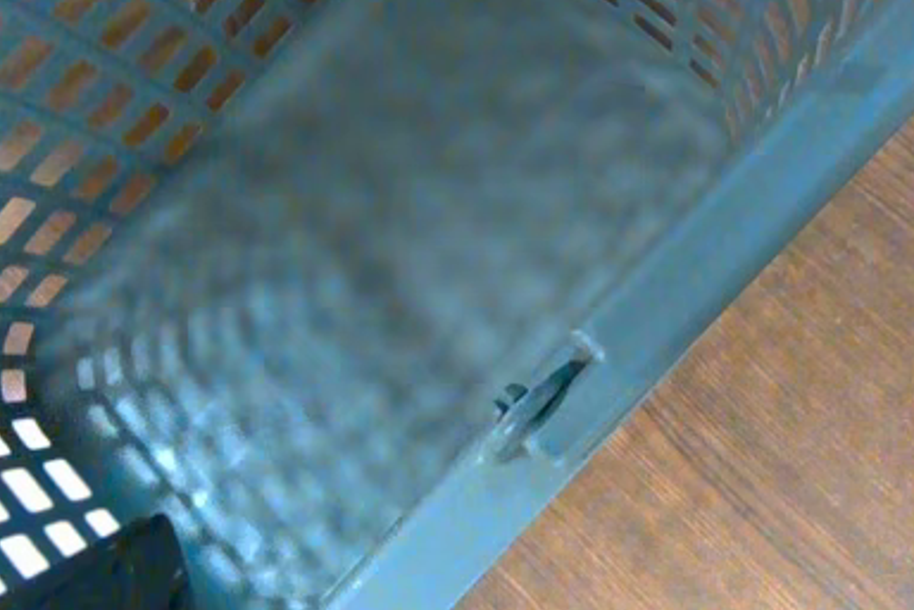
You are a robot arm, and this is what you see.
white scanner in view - No.
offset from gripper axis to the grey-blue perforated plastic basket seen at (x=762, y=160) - Right: 3.5 centimeters and up: 3.0 centimeters.
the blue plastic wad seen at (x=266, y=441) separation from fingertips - No blue plastic wad visible.
